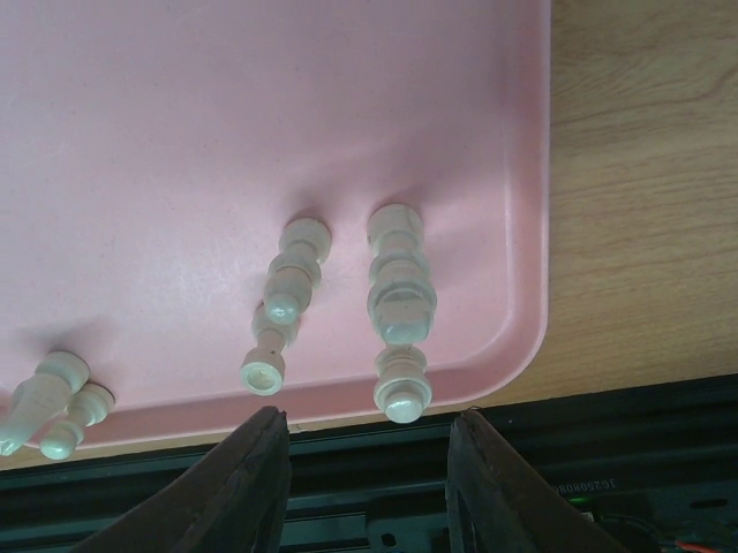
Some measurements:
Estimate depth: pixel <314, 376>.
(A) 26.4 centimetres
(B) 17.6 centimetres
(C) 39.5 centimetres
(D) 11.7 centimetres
B
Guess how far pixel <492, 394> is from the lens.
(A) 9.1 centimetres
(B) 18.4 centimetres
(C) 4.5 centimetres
B
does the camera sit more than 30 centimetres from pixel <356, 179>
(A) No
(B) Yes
A
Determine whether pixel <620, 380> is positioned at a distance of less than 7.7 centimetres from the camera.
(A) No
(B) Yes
A
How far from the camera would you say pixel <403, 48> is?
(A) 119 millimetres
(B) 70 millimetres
A
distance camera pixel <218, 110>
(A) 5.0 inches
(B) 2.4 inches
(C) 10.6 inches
A
